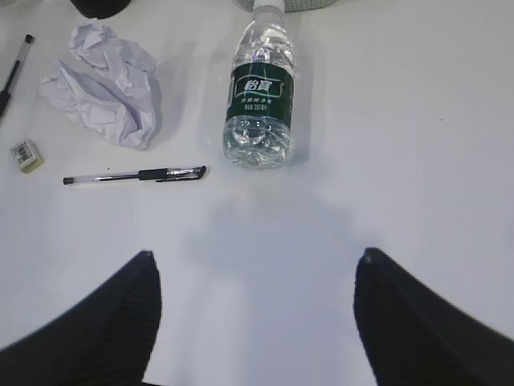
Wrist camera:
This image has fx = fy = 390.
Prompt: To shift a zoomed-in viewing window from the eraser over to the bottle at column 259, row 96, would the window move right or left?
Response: Right

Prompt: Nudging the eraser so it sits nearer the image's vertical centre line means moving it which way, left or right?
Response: Right

